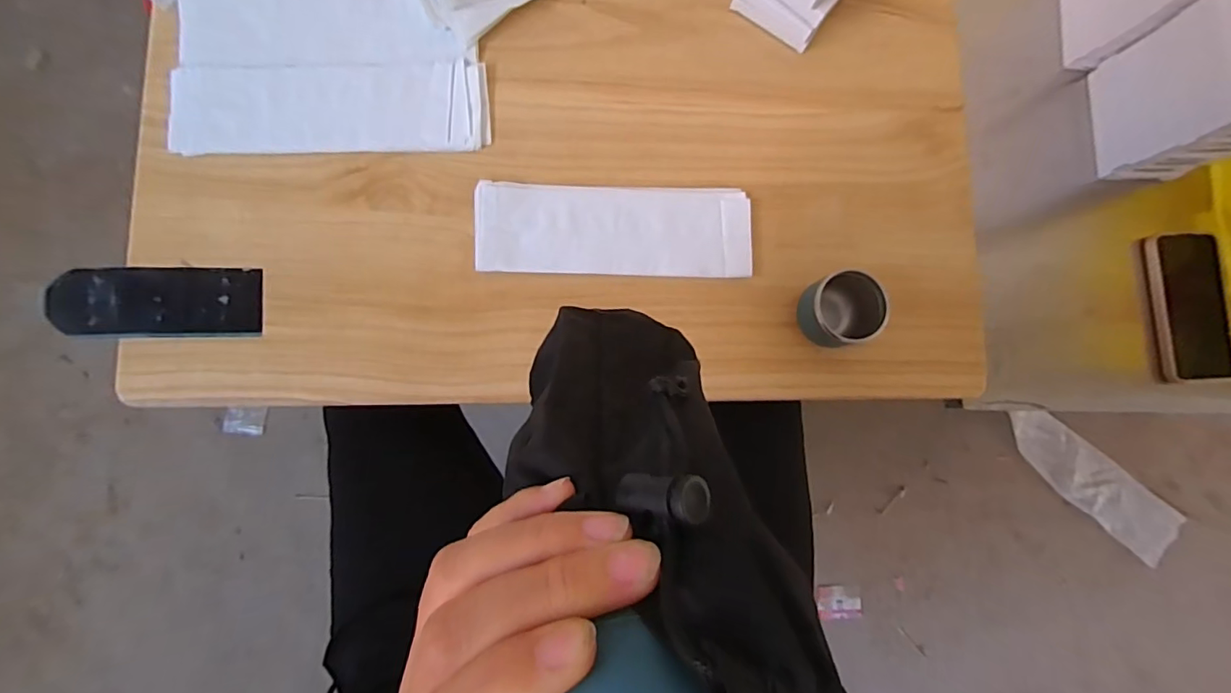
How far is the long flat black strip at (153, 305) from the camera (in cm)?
45.7
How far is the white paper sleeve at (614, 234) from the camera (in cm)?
49.8
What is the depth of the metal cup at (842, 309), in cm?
48.3
